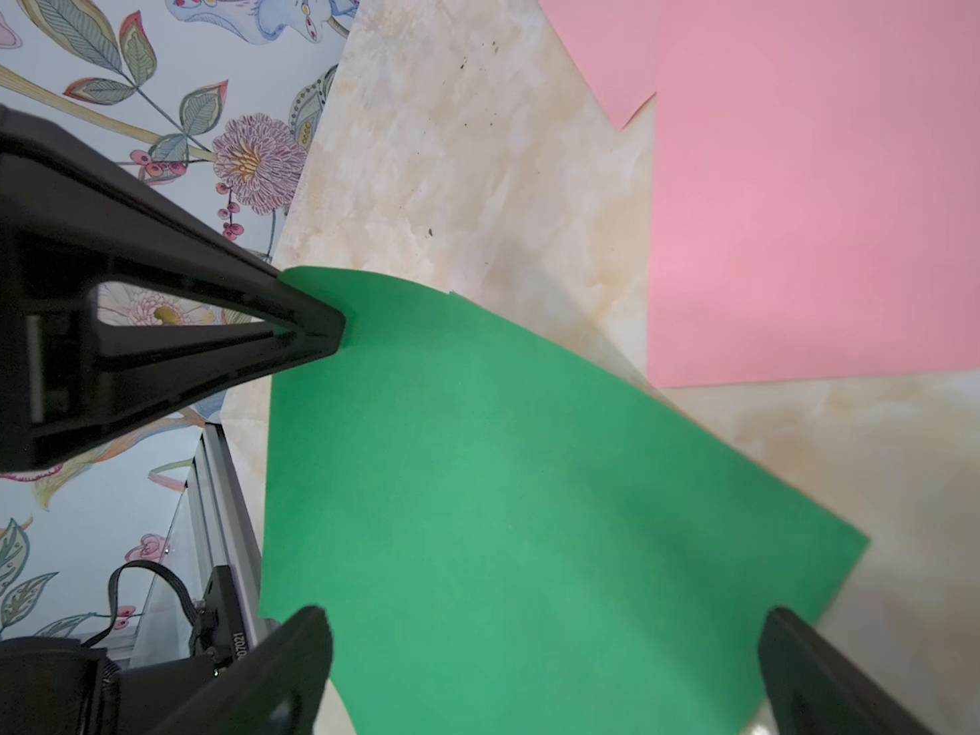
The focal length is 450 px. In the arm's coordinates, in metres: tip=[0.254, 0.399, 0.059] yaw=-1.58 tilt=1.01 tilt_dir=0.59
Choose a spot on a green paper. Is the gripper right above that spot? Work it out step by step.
Green paper: at (543, 555)
Where the gripper would land: (647, 617)
Offset right in the image ≈ -0.037 m
Offset up in the image ≈ 0.015 m
Image right, in the arm's axes = (cos(yaw), sin(yaw)) = (cos(-1.58), sin(-1.58)) = (-0.009, -1.000)
Image up, in the arm's axes = (-sin(yaw), cos(yaw)) = (1.000, -0.009)
Move = offset right × image right + offset up × image up = -0.037 × (-0.009, -1.000) + 0.015 × (1.000, -0.009) = (0.015, 0.037) m
Goal = tip + move = (0.254, 0.399) + (0.015, 0.037) = (0.269, 0.436) m
Length of the move = √(0.015² + 0.037²) = 0.040 m
Lined up (within 0.02 m)? 0.040 ≥ 0.02, so no
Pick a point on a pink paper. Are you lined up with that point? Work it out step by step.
Pink paper: at (926, 171)
Where the gripper would land: (647, 617)
Offset right in the image ≈ 0.079 m
Offset up in the image ≈ 0.096 m
Image right, in the arm's axes = (cos(yaw), sin(yaw)) = (cos(-1.58), sin(-1.58)) = (-0.009, -1.000)
Image up, in the arm's axes = (-sin(yaw), cos(yaw)) = (1.000, -0.009)
Move = offset right × image right + offset up × image up = 0.079 × (-0.009, -1.000) + 0.096 × (1.000, -0.009) = (0.095, -0.080) m
Goal = tip + move = (0.254, 0.399) + (0.095, -0.080) = (0.349, 0.319) m
Length of the move = √(0.095² + (-0.080)²) = 0.124 m
Lined up (within 0.02 m)? 0.124 ≥ 0.02, so no
